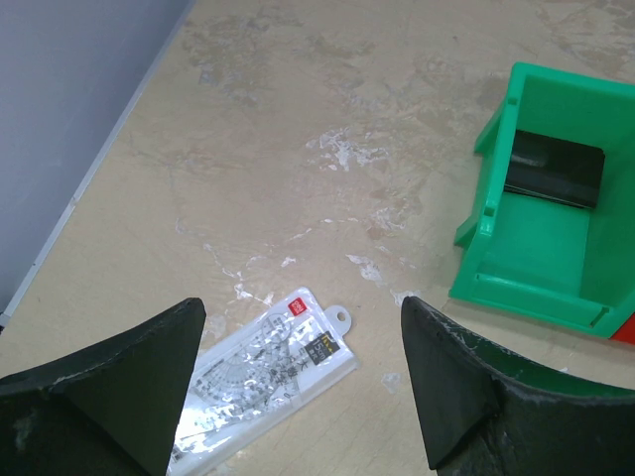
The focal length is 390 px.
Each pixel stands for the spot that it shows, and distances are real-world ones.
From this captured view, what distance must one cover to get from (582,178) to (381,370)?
0.240m

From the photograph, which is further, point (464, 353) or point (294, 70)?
point (294, 70)

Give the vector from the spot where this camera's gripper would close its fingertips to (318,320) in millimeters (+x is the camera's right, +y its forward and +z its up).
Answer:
(5, 179, -42)

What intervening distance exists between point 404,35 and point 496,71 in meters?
0.101

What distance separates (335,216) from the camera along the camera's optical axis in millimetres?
353

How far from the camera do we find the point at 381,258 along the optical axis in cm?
34.1

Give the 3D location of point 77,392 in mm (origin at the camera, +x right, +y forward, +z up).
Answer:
(-44, 69, -27)

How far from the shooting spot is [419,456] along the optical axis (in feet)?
0.987

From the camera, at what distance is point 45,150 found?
0.357 metres

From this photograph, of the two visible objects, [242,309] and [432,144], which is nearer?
[242,309]

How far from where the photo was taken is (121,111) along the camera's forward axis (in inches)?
16.59

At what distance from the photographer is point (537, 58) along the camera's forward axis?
14.94 inches

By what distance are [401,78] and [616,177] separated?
0.682 feet

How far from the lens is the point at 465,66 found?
0.383 m

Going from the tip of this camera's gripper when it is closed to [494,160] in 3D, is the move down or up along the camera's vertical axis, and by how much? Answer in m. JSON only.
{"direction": "up", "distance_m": 0.083}

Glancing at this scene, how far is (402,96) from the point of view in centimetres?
37.9

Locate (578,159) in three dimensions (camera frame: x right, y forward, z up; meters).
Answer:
(0.225, 0.335, 0.072)

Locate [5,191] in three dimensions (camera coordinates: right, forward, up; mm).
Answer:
(-280, 337, 44)

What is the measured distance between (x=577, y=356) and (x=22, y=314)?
487 mm

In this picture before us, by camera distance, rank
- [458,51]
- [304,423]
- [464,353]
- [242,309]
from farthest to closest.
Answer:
1. [458,51]
2. [242,309]
3. [304,423]
4. [464,353]

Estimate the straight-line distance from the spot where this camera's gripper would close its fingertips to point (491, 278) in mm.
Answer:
191

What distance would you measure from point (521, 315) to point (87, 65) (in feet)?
1.499

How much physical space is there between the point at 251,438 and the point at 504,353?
0.278m

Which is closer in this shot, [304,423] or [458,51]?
[304,423]

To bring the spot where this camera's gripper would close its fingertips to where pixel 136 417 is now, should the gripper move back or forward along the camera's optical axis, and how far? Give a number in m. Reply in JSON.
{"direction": "back", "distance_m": 0.057}

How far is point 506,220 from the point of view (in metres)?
0.341

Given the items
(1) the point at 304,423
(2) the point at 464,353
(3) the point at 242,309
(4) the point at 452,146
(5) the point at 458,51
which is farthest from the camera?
(5) the point at 458,51
